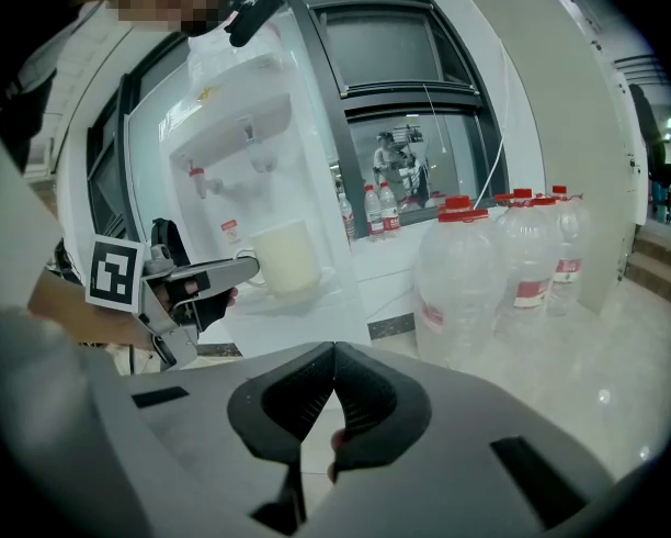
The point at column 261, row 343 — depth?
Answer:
31.2 centimeters
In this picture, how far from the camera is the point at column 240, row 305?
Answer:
27.5 centimeters
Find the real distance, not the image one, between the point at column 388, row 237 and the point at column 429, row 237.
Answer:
28.7 centimeters
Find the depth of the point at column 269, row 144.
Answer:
21.8 centimeters
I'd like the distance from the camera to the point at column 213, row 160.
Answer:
21.7 centimeters
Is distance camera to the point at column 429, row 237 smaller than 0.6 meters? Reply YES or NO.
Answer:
YES
